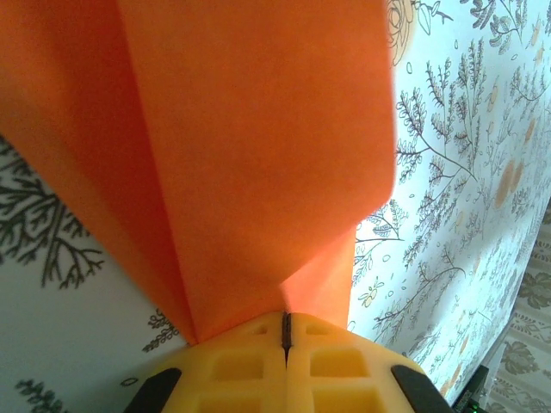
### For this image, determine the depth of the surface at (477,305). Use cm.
31.4cm

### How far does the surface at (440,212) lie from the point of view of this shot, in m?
0.167m

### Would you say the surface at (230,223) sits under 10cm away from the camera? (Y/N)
Y

